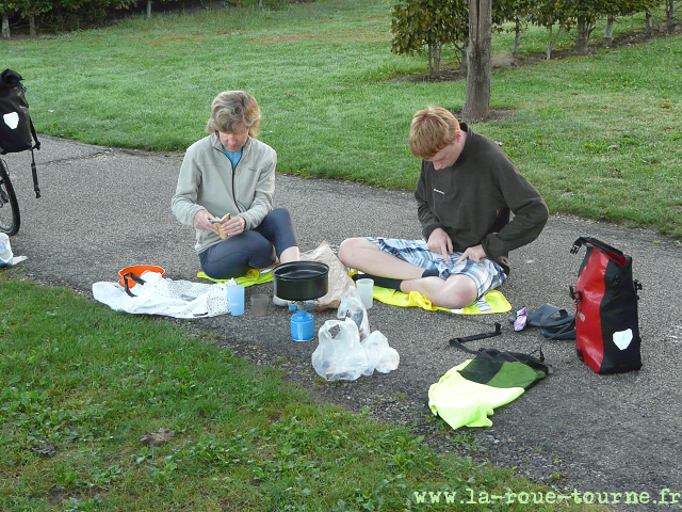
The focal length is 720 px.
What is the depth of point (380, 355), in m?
3.928
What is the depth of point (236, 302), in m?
4.660
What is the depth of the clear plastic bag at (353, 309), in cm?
426.2
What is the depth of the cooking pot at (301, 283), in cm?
427.7
